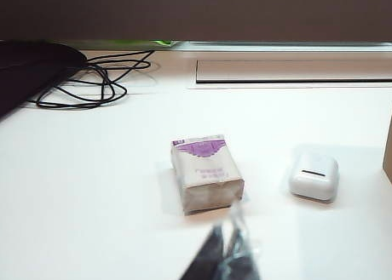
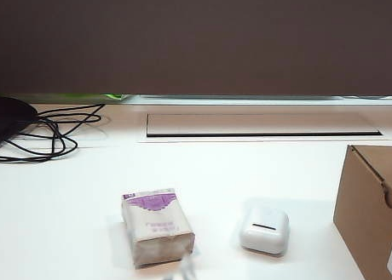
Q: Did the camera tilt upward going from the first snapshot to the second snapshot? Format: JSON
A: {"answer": "yes"}
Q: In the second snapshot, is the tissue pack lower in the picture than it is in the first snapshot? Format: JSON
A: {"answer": "yes"}
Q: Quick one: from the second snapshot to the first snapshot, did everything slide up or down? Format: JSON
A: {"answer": "up"}
